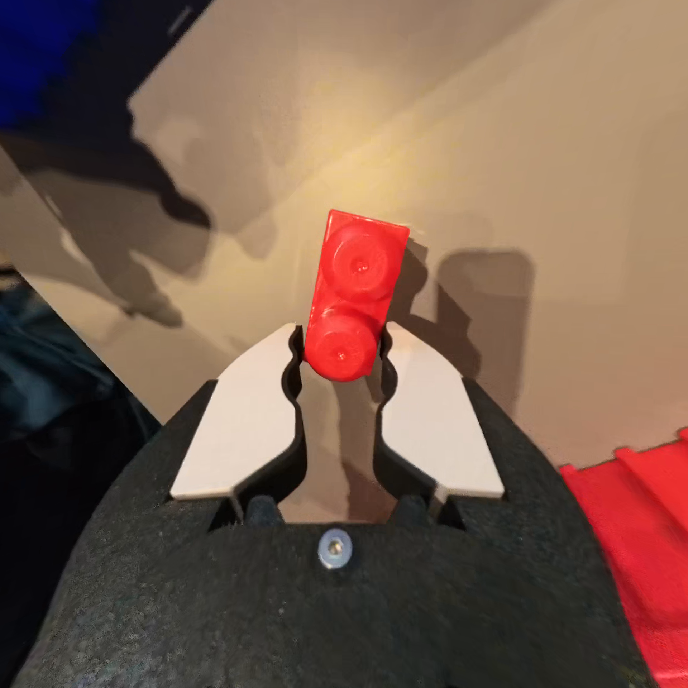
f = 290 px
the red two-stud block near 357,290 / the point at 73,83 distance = 8.7 inches
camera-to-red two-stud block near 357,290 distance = 3.9 inches
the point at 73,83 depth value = 6.6 inches
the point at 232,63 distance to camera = 5.8 inches
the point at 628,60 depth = 4.7 inches
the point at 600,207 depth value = 5.4 inches
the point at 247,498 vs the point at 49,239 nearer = the point at 247,498
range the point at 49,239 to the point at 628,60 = 13.7 inches
